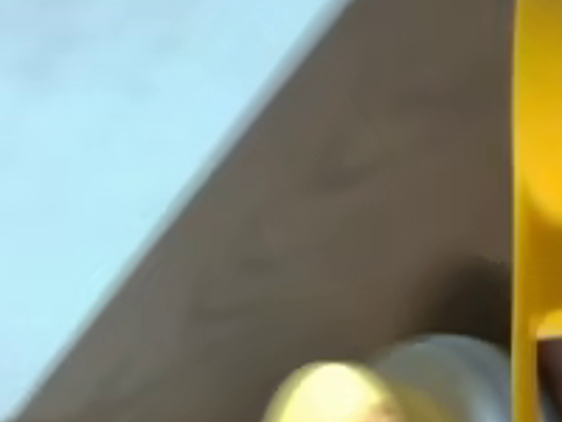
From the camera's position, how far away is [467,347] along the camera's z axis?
0.414 meters

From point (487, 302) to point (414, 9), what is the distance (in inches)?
7.61

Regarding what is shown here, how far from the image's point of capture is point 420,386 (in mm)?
402

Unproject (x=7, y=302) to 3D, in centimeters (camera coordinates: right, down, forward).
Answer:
(-24.0, 8.6, 91.0)

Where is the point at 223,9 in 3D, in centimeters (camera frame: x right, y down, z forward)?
(-3.2, -12.6, 62.2)

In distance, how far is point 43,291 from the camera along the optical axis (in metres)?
0.903

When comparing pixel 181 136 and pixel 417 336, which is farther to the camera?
pixel 181 136

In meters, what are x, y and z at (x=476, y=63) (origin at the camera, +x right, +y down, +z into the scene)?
(0.104, -0.079, 0.486)

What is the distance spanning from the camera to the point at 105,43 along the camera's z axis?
2.104 ft

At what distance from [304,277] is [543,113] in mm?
493

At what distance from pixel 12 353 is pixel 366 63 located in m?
0.576

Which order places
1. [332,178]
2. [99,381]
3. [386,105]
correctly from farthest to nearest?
1. [99,381]
2. [332,178]
3. [386,105]

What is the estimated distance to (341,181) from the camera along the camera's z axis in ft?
1.926

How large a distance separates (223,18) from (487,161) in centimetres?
23.6

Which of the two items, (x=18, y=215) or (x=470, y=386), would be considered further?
(x=18, y=215)

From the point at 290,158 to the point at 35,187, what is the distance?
223 millimetres

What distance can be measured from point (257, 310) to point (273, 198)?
79 millimetres

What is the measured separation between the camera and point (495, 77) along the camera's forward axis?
0.470 meters

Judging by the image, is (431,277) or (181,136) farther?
(181,136)

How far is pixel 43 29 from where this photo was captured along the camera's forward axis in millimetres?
629

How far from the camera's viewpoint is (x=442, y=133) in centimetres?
50.2

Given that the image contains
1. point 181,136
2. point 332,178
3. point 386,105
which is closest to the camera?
point 386,105

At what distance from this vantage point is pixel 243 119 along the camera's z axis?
2.349ft
